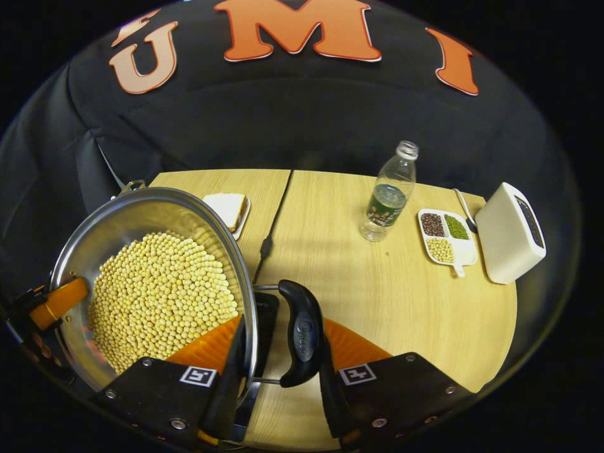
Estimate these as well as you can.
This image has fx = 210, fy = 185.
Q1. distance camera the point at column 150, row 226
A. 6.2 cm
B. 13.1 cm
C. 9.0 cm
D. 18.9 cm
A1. D.

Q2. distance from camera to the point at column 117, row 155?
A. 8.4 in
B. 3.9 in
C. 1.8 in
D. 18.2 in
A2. D.

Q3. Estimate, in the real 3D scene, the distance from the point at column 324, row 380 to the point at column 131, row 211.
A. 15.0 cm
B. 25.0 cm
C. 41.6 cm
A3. B.

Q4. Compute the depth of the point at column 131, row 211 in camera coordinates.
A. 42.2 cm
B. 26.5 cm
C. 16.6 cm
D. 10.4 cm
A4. C.

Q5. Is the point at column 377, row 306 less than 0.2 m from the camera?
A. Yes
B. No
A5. B.

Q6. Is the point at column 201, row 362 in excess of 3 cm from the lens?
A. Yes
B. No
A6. A.

